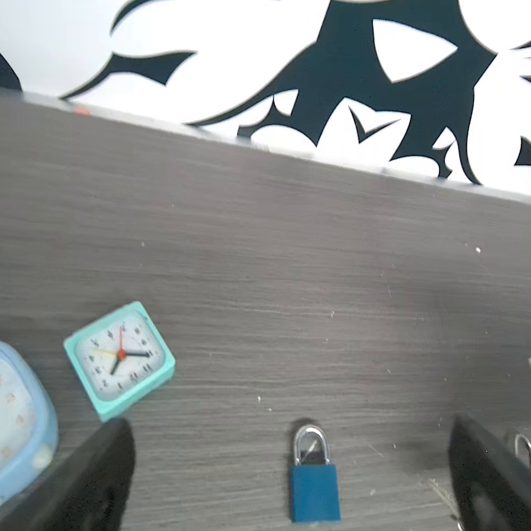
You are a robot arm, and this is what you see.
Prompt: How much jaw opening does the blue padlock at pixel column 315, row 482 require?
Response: about 36 mm

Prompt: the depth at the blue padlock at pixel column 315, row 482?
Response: about 284 mm

